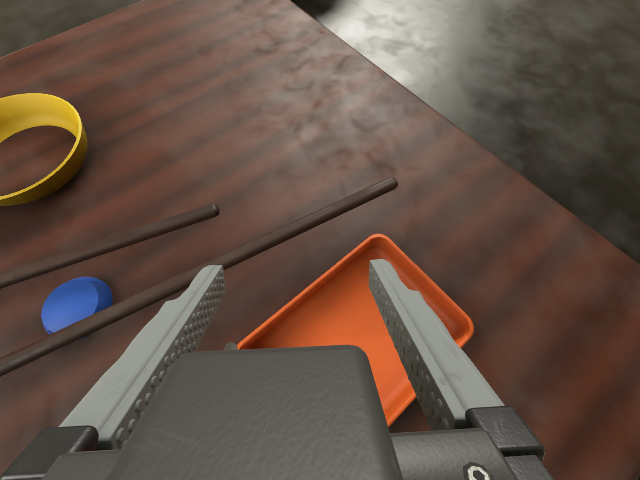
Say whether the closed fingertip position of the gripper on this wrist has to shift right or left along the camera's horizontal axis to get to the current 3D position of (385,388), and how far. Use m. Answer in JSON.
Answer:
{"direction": "right", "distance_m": 0.054}

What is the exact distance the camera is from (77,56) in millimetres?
309

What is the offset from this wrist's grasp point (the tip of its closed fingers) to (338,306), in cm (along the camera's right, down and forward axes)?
(2.6, 2.6, 4.0)

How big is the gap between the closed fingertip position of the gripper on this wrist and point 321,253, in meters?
0.062

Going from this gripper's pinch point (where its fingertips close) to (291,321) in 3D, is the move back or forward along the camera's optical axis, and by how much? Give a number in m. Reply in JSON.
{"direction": "forward", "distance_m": 0.036}

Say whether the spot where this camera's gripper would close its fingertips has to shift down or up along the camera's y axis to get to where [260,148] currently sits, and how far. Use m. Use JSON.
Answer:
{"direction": "up", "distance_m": 0.102}

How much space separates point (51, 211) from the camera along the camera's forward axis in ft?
0.776

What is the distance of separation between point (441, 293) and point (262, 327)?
11.7 centimetres

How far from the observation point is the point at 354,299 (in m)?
0.210

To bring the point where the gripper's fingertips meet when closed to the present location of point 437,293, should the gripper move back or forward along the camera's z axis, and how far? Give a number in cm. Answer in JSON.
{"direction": "forward", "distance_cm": 2.9}

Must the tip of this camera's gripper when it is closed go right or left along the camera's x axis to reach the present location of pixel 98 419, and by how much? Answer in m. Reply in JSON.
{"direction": "left", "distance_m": 0.041}

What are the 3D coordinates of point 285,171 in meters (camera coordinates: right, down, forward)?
(-0.030, -0.059, 0.256)

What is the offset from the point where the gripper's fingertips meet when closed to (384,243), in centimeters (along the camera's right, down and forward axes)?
(5.9, -1.8, 4.6)

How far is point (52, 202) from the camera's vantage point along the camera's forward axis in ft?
0.787

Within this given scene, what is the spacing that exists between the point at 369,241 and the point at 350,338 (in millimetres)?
67

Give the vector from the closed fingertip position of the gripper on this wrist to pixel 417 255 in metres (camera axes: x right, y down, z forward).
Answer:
(0.088, -0.008, 0.060)

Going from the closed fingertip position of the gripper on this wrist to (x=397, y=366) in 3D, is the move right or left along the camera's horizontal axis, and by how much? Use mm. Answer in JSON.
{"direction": "right", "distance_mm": 63}

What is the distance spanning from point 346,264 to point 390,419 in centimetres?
9.7

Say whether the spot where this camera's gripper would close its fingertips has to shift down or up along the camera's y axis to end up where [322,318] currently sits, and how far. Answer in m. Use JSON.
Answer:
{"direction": "down", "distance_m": 0.034}

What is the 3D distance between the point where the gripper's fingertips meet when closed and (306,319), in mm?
50
